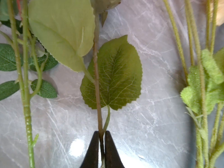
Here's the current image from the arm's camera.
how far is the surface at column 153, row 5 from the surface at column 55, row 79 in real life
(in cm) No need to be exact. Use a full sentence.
From the surface at column 55, row 79 to the surface at column 153, row 5 it is 16 centimetres.

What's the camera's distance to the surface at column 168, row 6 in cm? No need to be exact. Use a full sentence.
From the lens, the surface at column 168, row 6 is about 13 centimetres away.

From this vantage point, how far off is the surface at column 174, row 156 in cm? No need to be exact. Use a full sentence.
The camera depth at the surface at column 174, row 156 is 14 centimetres.

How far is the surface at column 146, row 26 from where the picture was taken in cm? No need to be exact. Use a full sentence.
In camera coordinates, the surface at column 146, row 26 has a depth of 13 centimetres.

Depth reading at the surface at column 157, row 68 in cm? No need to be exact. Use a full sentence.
The z-distance from the camera to the surface at column 157, row 68 is 13 centimetres.

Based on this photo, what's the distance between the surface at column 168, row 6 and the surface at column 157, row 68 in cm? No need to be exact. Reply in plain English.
Straight-line distance, the surface at column 168, row 6 to the surface at column 157, row 68: 7 centimetres.

